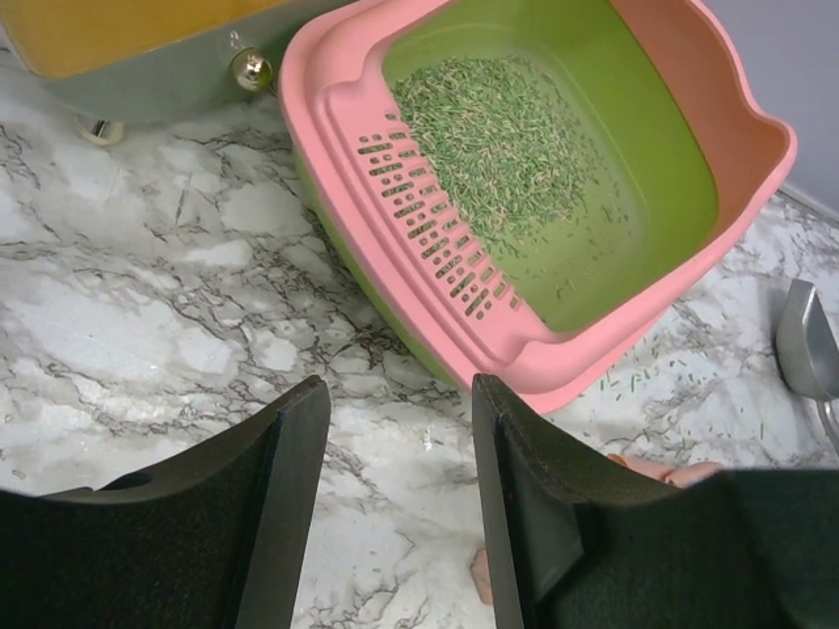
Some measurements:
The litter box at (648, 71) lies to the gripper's right.
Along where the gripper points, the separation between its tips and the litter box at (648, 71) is 0.39 meters.
